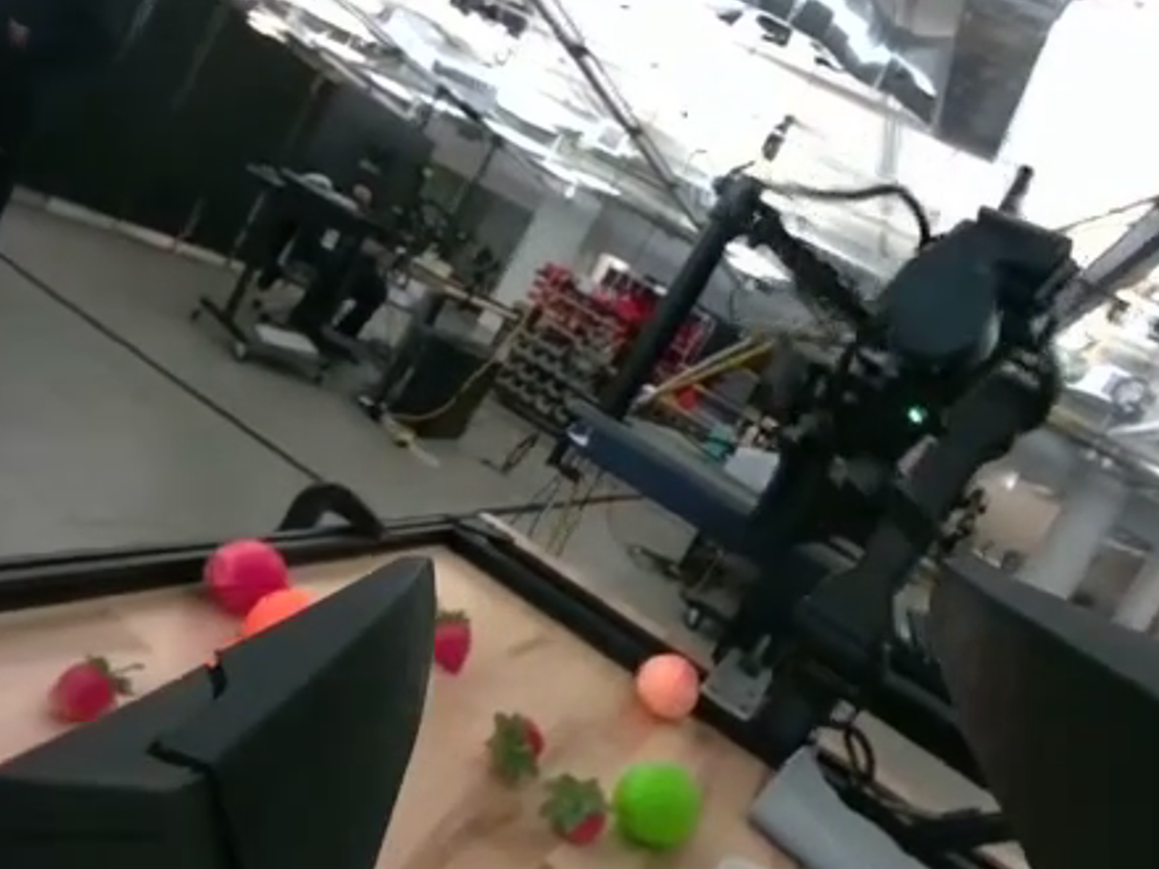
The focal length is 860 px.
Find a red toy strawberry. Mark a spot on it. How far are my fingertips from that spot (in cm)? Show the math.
Where the fingertips would meet: at (689, 595), depth ≈ 11.0 cm
Red toy strawberry: at (578, 807), depth ≈ 49.4 cm
Forward = object depth - fingertip depth = 49.4 - 11.0 = 38.4 cm
Right of the fingertips ≈ -2.9 cm
Down from the fingertips ≈ 19.0 cm
Total distance = √(forward² + right² + down²) = √(38.4² + (-2.9)² + 19.0²) = 42.9 cm
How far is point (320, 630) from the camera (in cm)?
8.2
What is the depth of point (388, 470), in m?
3.543
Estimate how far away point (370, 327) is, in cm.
469.6
